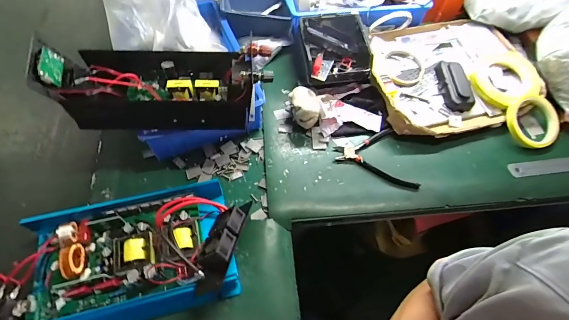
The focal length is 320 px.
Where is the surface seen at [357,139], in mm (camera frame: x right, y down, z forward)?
(130, -37, 573)

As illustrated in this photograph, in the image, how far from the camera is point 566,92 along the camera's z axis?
0.524m

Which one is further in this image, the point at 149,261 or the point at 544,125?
the point at 544,125

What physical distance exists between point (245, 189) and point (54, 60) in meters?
0.317

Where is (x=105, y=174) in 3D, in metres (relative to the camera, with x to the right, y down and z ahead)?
(-0.297, 0.024, 0.533)

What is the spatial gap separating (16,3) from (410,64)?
91.8 centimetres

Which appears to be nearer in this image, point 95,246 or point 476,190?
point 95,246

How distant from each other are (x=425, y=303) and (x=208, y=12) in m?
0.612

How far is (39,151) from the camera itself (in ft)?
1.824

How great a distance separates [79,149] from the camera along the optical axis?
554mm

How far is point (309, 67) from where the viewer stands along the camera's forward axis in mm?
558

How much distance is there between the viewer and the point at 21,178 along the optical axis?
53.2 centimetres

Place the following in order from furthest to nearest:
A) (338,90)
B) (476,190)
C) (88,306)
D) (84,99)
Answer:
(338,90), (476,190), (84,99), (88,306)

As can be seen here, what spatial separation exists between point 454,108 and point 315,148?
256 millimetres

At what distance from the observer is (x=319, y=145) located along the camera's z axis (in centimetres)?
56.6

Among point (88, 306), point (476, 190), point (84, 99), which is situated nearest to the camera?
point (88, 306)

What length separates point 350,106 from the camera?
1.908 ft

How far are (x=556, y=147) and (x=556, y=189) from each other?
0.078 m

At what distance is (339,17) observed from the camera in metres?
0.594

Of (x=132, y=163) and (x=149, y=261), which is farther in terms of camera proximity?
(x=132, y=163)

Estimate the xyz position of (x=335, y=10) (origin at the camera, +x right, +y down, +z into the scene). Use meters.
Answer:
(0.098, -0.286, 0.617)

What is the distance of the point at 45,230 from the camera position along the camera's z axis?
46.2cm

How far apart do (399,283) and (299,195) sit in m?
0.813
